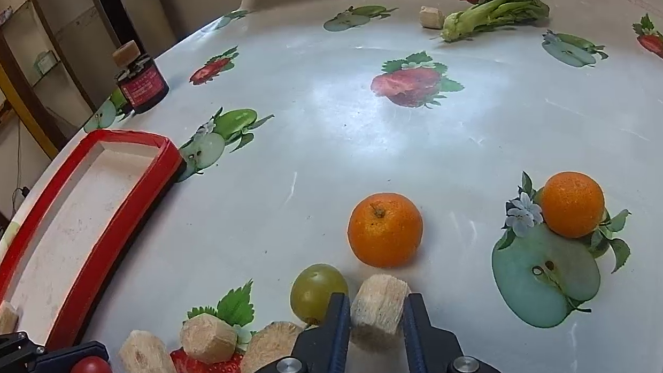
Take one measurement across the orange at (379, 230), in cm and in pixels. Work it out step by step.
True size: about 3.4 cm
Edges: (347, 230), (422, 230)
Size in pixels = 422 - 347 = 75 px
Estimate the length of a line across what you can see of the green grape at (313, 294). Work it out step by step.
True size: about 2.7 cm
Edges: (295, 315), (336, 269)
Size in pixels = sqrt((336 - 295)^2 + (315 - 269)^2) = 62 px
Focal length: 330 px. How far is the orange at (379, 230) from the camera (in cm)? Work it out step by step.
Depth = focal length * true size / size in pixels = 330 * 3.4 / 75 = 15.0 cm
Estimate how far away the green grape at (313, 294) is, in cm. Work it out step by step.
Depth = focal length * true size / size in pixels = 330 * 2.7 / 62 = 14.4 cm
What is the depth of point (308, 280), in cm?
13.9
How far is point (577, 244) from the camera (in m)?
0.15
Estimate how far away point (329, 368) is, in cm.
8.1
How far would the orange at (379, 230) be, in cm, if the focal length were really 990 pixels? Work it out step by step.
Depth = focal length * true size / size in pixels = 990 * 3.4 / 75 = 44.9 cm
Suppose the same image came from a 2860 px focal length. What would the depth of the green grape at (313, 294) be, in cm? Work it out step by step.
Depth = focal length * true size / size in pixels = 2860 * 2.7 / 62 = 124.5 cm
